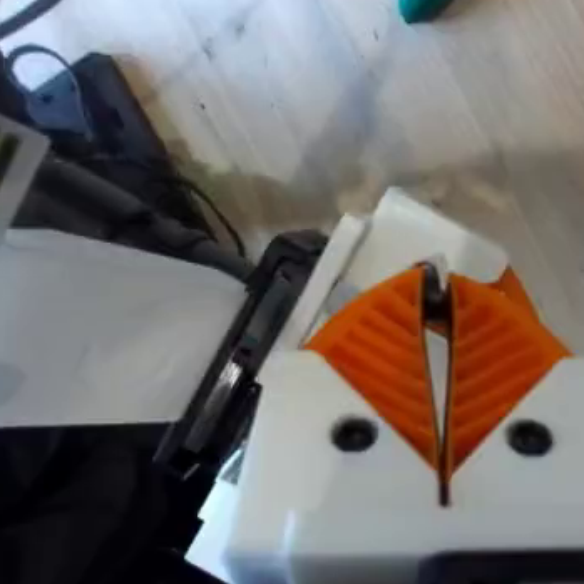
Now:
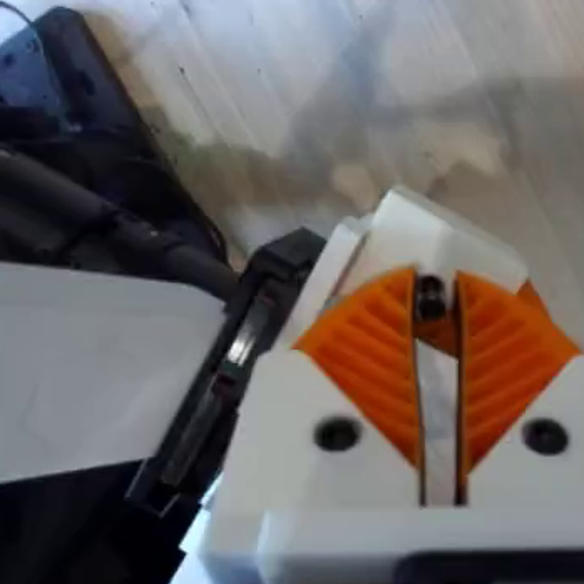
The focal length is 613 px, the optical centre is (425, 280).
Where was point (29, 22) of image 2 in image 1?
[67, 66]
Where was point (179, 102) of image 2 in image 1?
[199, 135]
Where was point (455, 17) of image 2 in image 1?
[447, 56]
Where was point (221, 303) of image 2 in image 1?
[242, 285]
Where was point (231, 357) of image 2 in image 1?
[250, 332]
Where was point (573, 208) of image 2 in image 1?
[557, 223]
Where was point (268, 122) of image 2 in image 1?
[280, 151]
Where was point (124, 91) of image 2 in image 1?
[150, 125]
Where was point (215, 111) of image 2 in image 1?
[231, 142]
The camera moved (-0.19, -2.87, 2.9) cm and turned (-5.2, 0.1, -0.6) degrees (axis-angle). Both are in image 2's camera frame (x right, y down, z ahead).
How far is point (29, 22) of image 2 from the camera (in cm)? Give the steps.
In image 1: (67, 66)
Lens distortion: small
With the camera's turn undone = (67, 66) rotated by (5.2, -0.1, 0.6) degrees = (55, -3)
Shift in x = 55 - 29 = 26 px
Pixels from centre = 55 - 425 = -370 px
Depth = (focal length · move right - pixels from centre · move ahead) / shift = (613 · (-0.19) - (-370) · 2.9) / 26 = (-116.47 - (-1073)) / 26 = 956.53 / 26 = 36.8 cm
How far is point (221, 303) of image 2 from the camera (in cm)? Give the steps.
In image 1: (242, 285)
Lens distortion: small
With the camera's turn undone = (242, 285) rotated by (5.2, -0.1, 0.6) degrees = (240, 227)
Shift in y = 227 - 303 = -76 px
Pixels from centre = 227 - 280 = -53 px
Depth = (focal length · move down - pixels from centre · move ahead) / shift = (613 · (-2.87) - (-53) · 2.9) / (-76) = (-1759.31 - (-153.7)) / (-76) = -1605.61 / (-76) = 21.1 cm
